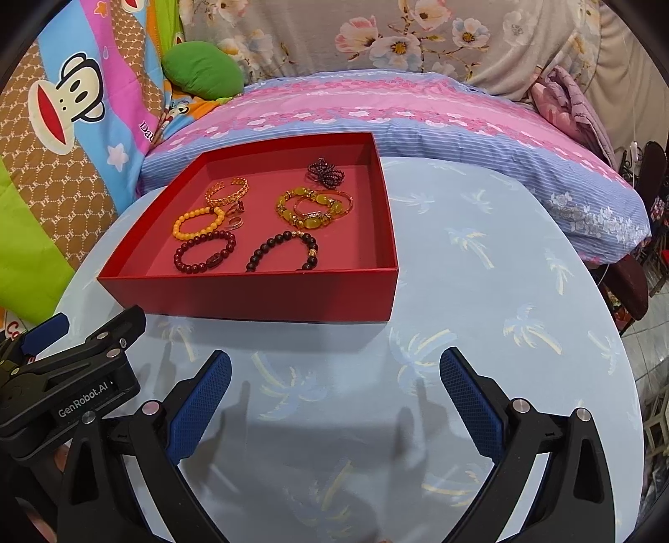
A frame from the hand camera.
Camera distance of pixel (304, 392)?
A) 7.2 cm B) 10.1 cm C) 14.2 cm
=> C) 14.2 cm
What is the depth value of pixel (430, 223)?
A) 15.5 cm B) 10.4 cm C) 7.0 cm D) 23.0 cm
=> D) 23.0 cm
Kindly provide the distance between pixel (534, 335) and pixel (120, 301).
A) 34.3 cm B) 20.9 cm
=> A) 34.3 cm
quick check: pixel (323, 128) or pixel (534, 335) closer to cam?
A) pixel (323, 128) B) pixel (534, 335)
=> B) pixel (534, 335)
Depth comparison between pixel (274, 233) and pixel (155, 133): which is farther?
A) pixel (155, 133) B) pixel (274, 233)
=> A) pixel (155, 133)
